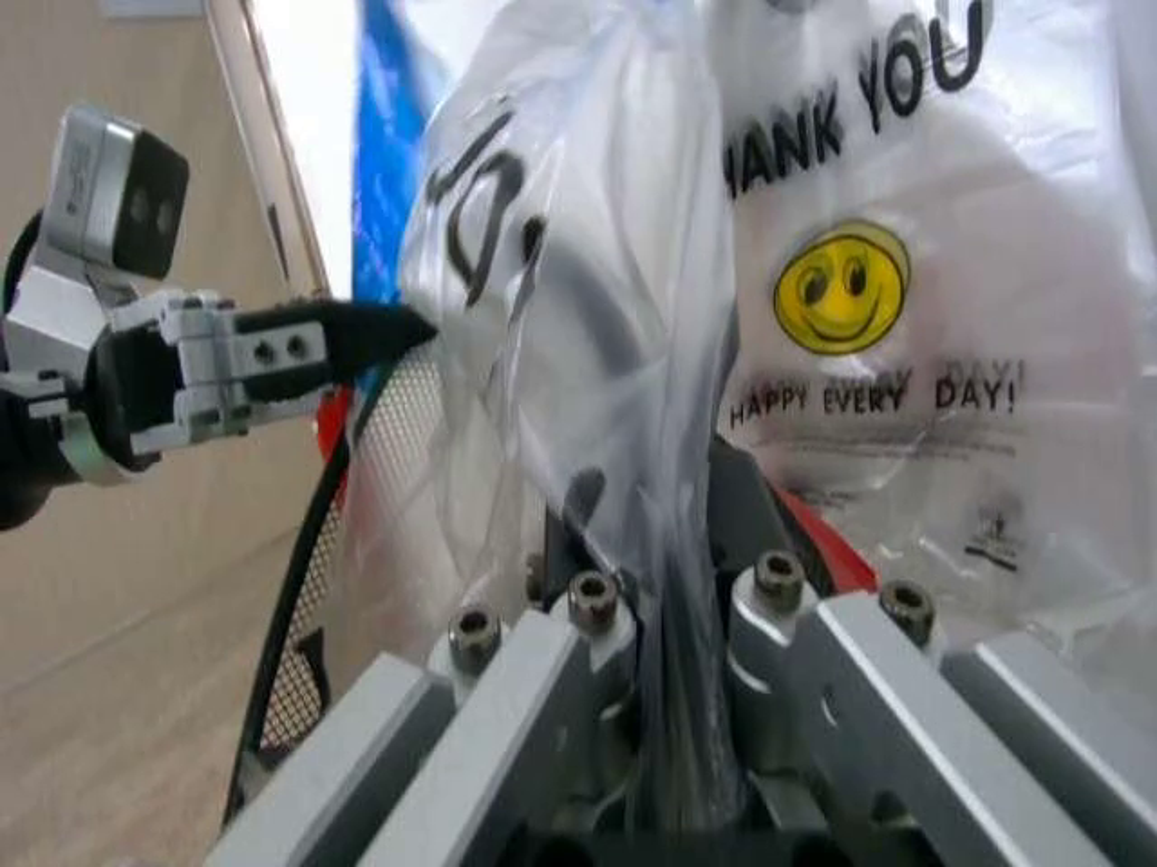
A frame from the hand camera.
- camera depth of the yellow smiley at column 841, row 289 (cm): 39.8
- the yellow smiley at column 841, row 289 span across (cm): 9.4
